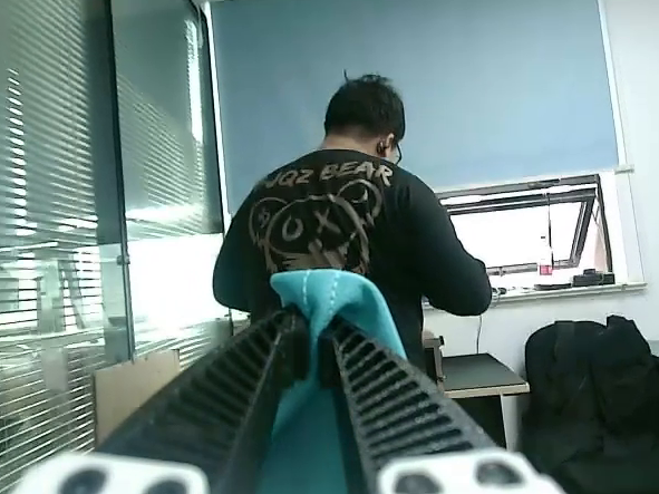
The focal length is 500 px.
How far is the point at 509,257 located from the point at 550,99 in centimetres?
75.1

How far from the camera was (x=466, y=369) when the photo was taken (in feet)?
6.884

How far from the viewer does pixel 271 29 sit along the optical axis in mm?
2504

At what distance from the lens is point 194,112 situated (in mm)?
2299

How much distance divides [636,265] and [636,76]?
0.878 m

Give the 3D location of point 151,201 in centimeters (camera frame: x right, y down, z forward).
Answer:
(-67.1, -17.2, 190.5)

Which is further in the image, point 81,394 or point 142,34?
point 142,34

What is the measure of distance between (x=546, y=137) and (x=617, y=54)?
0.522 m

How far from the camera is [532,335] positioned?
7.313 ft

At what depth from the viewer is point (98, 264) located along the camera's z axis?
62.67 inches

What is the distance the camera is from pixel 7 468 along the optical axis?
46.98 inches

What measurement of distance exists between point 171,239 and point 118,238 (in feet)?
1.064

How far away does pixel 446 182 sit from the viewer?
2.371 m

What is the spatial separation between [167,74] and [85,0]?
1.571 feet

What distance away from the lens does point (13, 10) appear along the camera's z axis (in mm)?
1366

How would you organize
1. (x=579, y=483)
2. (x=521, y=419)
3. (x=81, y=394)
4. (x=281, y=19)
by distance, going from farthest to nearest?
(x=281, y=19), (x=521, y=419), (x=579, y=483), (x=81, y=394)

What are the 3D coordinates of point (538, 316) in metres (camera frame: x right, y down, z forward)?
(0.980, 0.325, 2.357)

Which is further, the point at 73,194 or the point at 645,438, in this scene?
the point at 645,438

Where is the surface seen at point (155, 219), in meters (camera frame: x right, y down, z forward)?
(-0.658, -0.106, 1.917)

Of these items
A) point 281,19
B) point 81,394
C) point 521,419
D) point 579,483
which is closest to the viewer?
point 81,394

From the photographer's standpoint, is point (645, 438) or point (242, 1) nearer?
point (645, 438)

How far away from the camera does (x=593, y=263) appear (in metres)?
2.378

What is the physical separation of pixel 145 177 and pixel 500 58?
166.7 cm
